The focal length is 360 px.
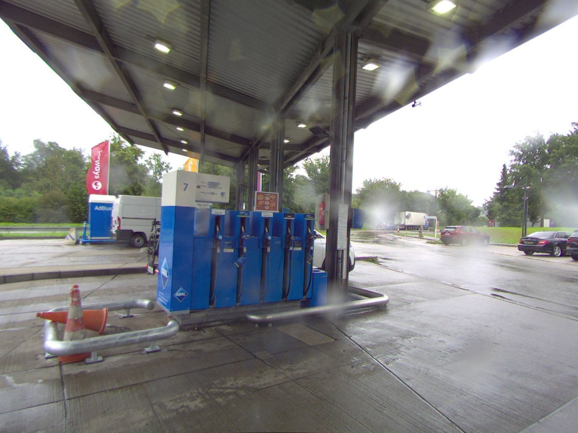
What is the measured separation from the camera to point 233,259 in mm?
5003

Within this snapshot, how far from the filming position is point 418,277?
30.3 ft

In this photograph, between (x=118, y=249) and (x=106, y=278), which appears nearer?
(x=106, y=278)

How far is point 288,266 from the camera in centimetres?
551

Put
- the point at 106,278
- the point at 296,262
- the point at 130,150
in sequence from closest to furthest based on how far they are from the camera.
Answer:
the point at 296,262 → the point at 106,278 → the point at 130,150

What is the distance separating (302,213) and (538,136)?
5703cm

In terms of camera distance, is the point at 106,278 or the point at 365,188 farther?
the point at 365,188

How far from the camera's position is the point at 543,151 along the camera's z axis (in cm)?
4797

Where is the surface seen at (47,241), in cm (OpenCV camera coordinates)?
(-1216, 121, 1752)

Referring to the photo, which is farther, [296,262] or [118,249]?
[118,249]

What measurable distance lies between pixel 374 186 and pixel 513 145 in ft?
86.5

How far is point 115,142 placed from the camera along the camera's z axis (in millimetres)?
40450

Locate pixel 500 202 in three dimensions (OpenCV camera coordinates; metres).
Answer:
(27.35, -1.68, 46.91)

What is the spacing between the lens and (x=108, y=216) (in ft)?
61.3

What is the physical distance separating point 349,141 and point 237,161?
57.3 ft

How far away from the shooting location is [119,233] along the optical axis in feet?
54.4

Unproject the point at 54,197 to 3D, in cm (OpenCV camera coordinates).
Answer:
(-2504, -198, 3716)

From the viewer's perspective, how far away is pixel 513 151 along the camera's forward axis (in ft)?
174

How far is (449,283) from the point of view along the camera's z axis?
8.56m

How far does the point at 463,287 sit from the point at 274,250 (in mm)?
5010

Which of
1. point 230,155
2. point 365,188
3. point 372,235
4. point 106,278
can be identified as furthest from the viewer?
point 365,188

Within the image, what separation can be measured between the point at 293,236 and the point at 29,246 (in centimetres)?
1448

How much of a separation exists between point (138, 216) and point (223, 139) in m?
5.87
